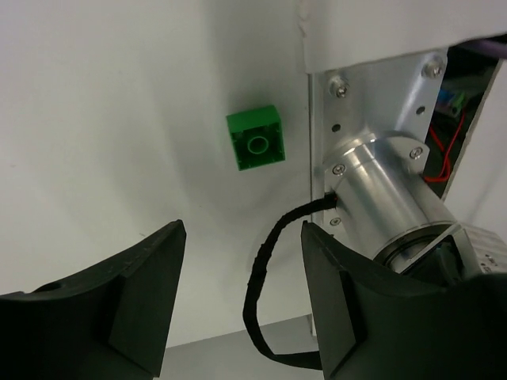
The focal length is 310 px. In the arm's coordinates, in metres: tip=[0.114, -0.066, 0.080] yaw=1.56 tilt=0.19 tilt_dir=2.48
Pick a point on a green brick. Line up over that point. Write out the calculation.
Green brick: pixel (254, 128)
Where the gripper would land: (234, 156)
Gap right in the picture ≈ 0.014 m
Gap up in the picture ≈ 0.014 m
Picture right, in the arm's axes = (cos(yaw), sin(yaw)) = (cos(1.56), sin(1.56)) = (0.011, 1.000)
Picture up, in the arm's axes = (-sin(yaw), cos(yaw)) = (-1.000, 0.011)
Move = gap right × picture right + gap up × picture up = 0.014 × (0.011, 1.000) + 0.014 × (-1.000, 0.011) = (-0.014, 0.014) m
Goal = tip + move = (0.114, -0.066) + (-0.014, 0.014) = (0.100, -0.052) m
Length of the move = √((-0.014)² + 0.014²) = 0.01980 m
Already lined up (within 0.02 m)? 0.01980 < 0.02, so yes
